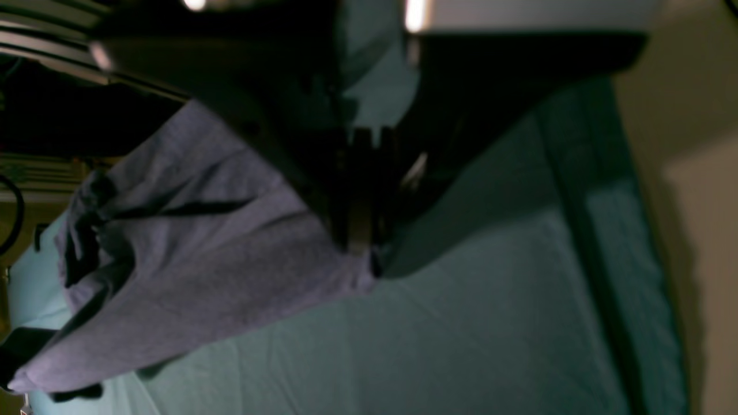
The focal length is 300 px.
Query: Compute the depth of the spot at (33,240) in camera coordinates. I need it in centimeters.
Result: approximately 69.2 cm
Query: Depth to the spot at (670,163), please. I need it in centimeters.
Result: approximately 13.1 cm
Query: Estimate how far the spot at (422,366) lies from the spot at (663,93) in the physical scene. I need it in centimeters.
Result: approximately 18.5 cm
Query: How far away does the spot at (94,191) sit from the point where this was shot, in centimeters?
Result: approximately 39.2 cm
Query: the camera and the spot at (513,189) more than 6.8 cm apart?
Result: yes
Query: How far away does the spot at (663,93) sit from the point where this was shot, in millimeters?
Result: approximately 133 mm
